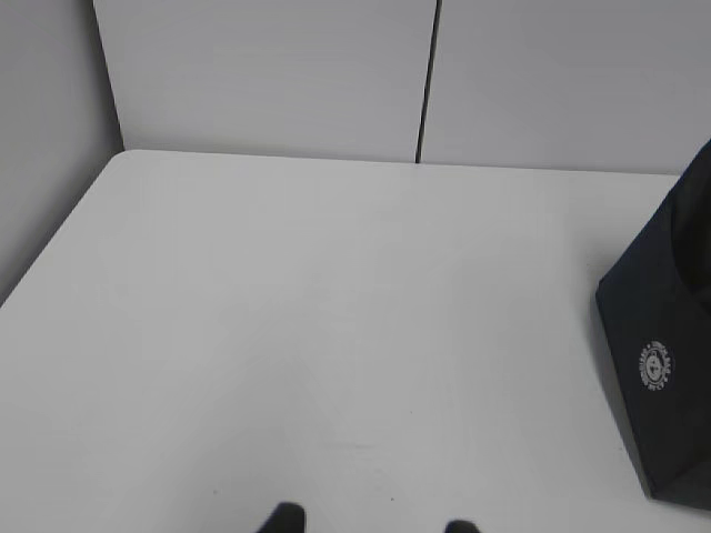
[request] Find the depth of the round white logo seen at (659, 369). I need it in cm.
[reply] 34.3
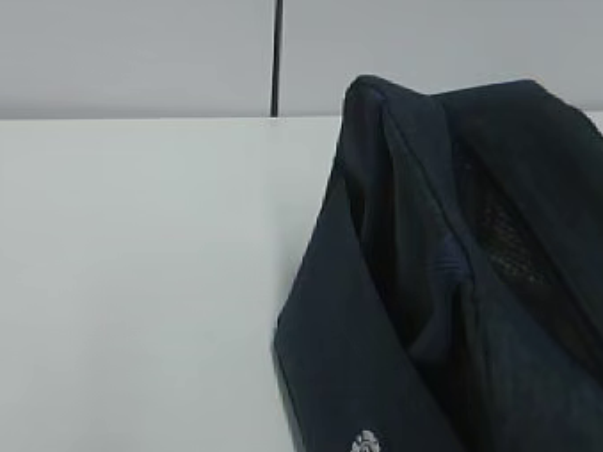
[request] Find the depth of the lunch bag seen at (523, 394). I need it in cm.
[reply] 25.2
